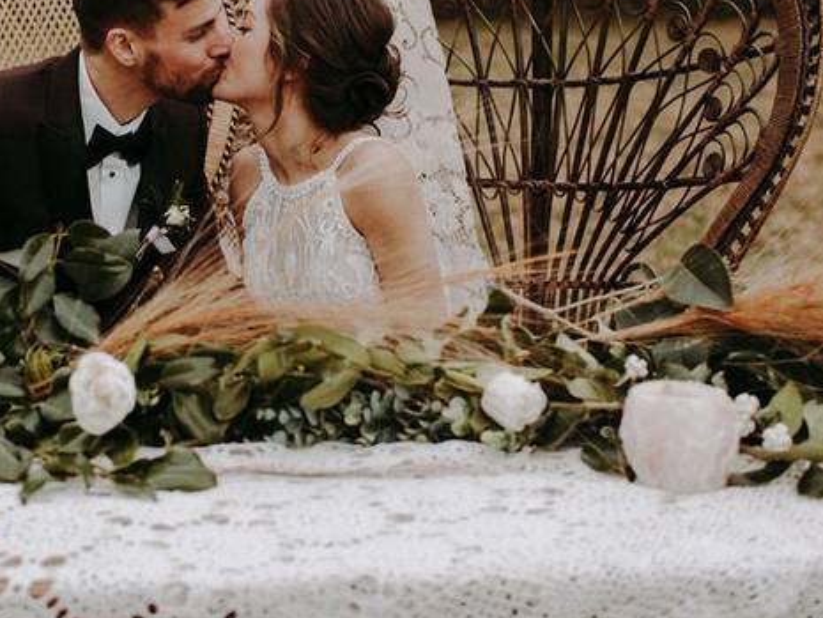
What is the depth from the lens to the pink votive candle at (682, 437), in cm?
120.2
